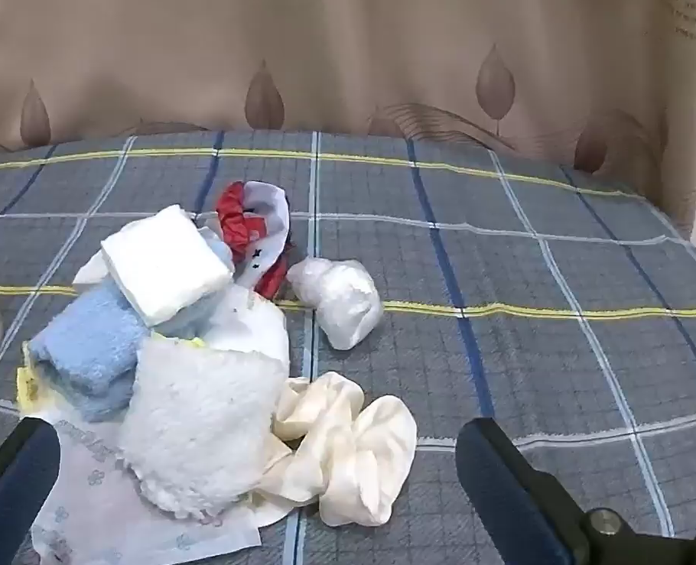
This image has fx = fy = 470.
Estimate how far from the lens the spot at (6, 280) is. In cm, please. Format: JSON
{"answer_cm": 29.6}
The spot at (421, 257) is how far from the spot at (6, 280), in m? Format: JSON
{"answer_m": 0.328}
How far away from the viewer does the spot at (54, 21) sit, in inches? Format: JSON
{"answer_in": 14.9}
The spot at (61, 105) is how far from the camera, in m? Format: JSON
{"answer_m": 0.439}
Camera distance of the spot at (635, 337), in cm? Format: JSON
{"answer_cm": 31.1}
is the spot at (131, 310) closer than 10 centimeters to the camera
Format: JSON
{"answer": false}
